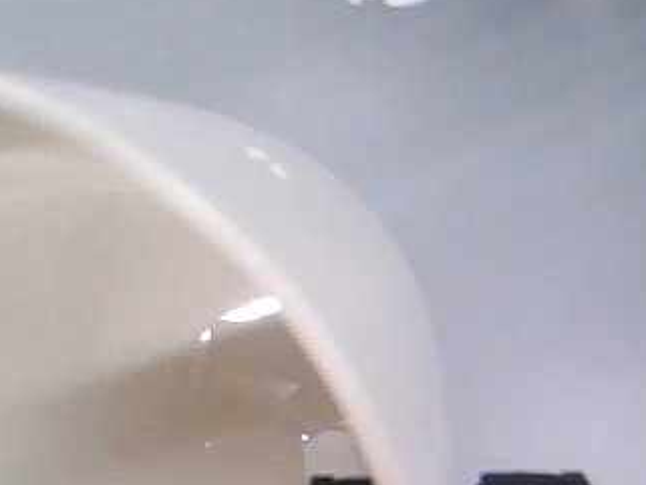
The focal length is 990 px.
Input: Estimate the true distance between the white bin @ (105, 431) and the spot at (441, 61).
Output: Roughly 147cm.
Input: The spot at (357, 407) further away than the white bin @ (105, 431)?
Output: no
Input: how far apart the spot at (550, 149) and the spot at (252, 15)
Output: Looks like 64cm.
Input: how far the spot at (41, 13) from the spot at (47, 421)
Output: 178cm
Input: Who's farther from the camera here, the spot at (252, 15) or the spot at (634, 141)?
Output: The spot at (252, 15) is more distant.
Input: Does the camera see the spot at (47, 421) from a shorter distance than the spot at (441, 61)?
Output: yes
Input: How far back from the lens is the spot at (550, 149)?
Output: It's 143cm away.
